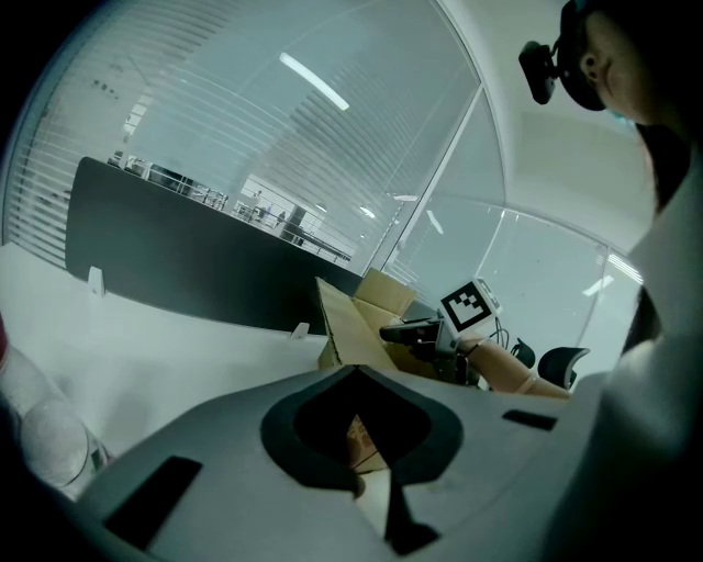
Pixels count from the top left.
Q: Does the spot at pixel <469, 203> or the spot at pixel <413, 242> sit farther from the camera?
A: the spot at pixel <469, 203>
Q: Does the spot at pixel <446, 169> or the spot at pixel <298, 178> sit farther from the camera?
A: the spot at pixel <446, 169>
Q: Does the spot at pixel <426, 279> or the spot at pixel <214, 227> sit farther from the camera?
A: the spot at pixel <426, 279>
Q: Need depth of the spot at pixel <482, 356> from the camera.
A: 195 mm
